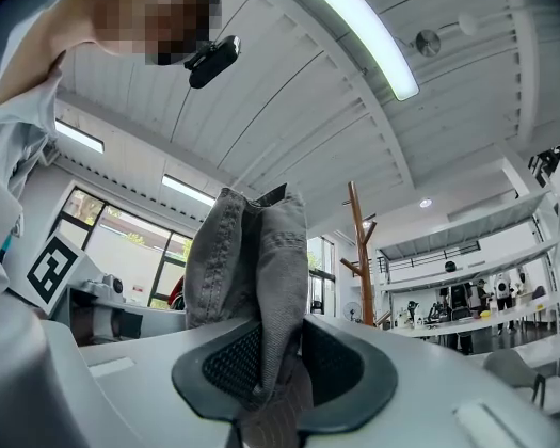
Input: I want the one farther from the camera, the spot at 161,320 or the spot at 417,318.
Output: spot at 417,318
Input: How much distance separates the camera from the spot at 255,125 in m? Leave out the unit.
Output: 1.64
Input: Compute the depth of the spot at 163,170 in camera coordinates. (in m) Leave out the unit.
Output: 2.33
